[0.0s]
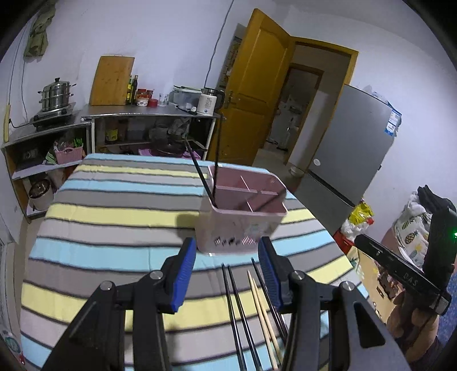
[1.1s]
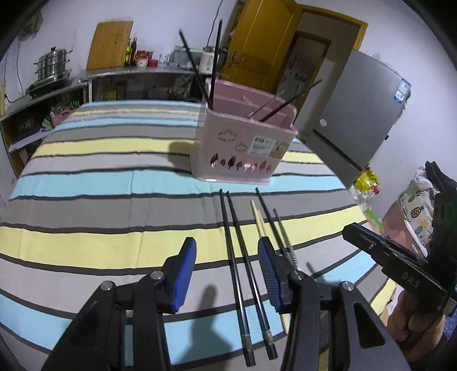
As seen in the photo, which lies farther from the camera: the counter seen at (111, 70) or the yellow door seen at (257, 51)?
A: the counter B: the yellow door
B: the yellow door
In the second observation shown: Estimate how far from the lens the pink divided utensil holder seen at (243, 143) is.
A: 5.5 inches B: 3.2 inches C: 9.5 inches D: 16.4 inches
C: 9.5 inches
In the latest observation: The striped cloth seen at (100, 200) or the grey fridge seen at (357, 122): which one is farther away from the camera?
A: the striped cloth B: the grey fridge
B: the grey fridge
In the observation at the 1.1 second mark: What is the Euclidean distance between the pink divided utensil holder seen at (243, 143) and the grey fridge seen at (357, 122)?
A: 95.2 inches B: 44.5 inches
B: 44.5 inches
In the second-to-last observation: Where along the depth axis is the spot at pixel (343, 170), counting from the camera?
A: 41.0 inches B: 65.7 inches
A: 41.0 inches
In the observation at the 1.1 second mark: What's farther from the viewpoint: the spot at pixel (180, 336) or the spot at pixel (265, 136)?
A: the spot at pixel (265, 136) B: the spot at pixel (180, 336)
A: the spot at pixel (265, 136)
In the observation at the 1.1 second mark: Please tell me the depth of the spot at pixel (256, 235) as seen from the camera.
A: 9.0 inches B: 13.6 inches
A: 9.0 inches
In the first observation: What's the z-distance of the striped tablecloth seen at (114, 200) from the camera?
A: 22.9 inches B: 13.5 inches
B: 13.5 inches
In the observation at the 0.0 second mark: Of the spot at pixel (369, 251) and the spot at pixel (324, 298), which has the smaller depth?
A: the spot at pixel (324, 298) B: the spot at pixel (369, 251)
A: the spot at pixel (324, 298)
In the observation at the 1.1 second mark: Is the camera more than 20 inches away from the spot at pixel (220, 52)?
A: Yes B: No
A: Yes
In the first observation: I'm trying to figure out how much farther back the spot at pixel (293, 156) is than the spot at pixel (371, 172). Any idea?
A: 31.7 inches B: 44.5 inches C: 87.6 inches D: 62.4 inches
C: 87.6 inches
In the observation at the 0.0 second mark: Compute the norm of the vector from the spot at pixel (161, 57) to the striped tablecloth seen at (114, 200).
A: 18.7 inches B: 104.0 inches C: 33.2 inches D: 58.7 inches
D: 58.7 inches
